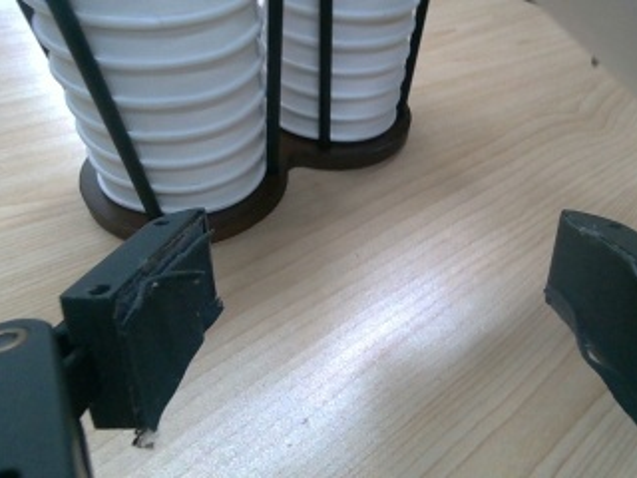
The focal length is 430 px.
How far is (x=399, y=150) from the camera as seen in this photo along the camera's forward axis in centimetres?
27.7

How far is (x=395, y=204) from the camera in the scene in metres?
0.242

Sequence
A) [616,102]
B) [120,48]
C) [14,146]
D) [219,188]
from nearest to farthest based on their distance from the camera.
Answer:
[120,48] < [219,188] < [14,146] < [616,102]

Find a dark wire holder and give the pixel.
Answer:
(261, 204)

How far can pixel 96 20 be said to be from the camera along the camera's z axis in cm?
14.3

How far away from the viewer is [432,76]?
13.77 inches

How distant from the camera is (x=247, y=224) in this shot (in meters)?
0.221

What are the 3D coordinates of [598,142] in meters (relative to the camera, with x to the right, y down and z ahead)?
(0.203, -0.070, 0.296)

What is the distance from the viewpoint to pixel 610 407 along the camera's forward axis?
0.165 meters

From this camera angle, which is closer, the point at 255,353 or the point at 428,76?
the point at 255,353

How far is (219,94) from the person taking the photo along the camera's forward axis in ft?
0.574

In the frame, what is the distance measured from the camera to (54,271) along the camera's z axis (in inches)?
8.02

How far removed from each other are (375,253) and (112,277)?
0.155m

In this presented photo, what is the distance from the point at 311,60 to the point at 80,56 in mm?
109

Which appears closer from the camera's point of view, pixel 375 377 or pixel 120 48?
pixel 120 48

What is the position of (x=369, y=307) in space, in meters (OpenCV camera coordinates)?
(0.023, 0.031, 0.195)

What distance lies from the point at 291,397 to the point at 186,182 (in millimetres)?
103

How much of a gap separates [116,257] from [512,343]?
165 mm
